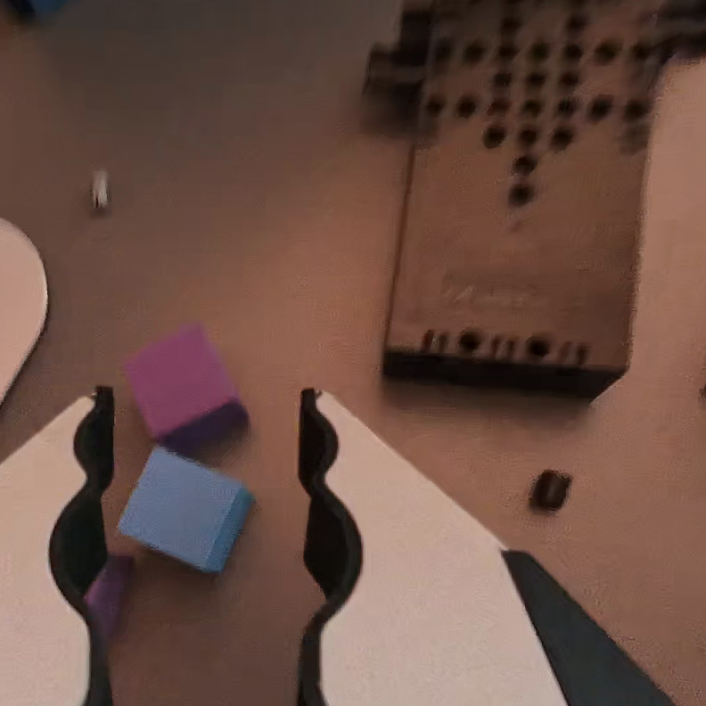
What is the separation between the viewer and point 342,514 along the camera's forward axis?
0.10 m

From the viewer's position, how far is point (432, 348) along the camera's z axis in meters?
0.19

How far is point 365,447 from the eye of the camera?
0.12 meters

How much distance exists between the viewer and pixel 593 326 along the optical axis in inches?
7.55

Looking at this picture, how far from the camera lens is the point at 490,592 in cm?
8.7

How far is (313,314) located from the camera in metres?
0.22

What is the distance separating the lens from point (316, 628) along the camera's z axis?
7.8 centimetres

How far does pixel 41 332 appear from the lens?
0.22m
